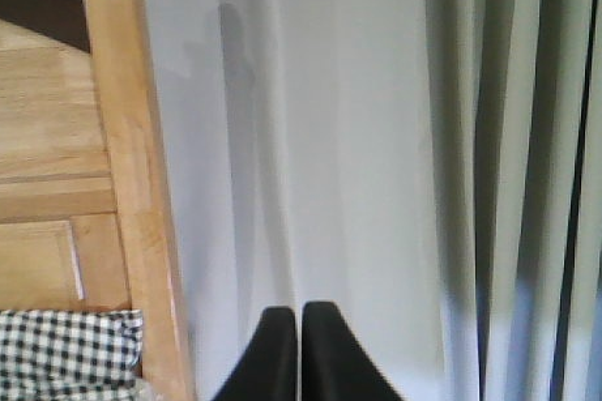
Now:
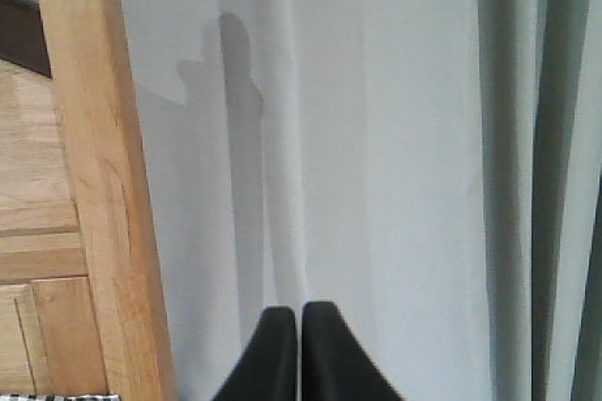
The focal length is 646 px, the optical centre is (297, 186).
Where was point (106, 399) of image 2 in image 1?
[129, 313]
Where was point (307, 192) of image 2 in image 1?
[290, 147]
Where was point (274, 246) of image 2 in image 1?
[264, 193]
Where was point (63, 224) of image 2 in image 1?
[97, 170]
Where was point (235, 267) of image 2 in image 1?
[232, 212]
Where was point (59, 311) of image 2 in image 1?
[93, 241]
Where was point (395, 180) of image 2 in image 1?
[361, 140]
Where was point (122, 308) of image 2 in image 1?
[143, 238]
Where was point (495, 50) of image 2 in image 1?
[442, 35]
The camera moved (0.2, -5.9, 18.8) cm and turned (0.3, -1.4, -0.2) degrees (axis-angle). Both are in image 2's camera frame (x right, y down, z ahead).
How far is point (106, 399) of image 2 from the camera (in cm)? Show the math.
Same point in image 1: (129, 313)
Lens distortion: small
Corrected for the turn = (129, 313) rotated by (-0.3, 1.4, 0.2) degrees = (145, 315)
Parallax in y = 315 - 399 = -84 px
Pixels from centre = 315 - 186 = 129 px
Depth = (focal length × move down - pixels from centre × move ahead) / parallax = (646 × (-5.9) - 129 × 18.8) / (-84) = (-3811.4 - 2425.2) / (-84) = -6236.6 / (-84) = 74.2 cm
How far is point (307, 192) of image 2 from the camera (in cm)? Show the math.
Same point in image 1: (290, 147)
Lens distortion: small
Corrected for the turn = (290, 147) rotated by (-0.3, 1.4, 0.2) degrees = (306, 150)
Parallax in y = 150 - 192 = -42 px
Pixels from centre = 150 - 186 = -36 px
Depth = (focal length × move down - pixels from centre × move ahead) / parallax = (646 × (-5.9) - (-36) × 18.8) / (-42) = (-3811.4 - (-676.8)) / (-42) = -3134.6 / (-42) = 74.6 cm
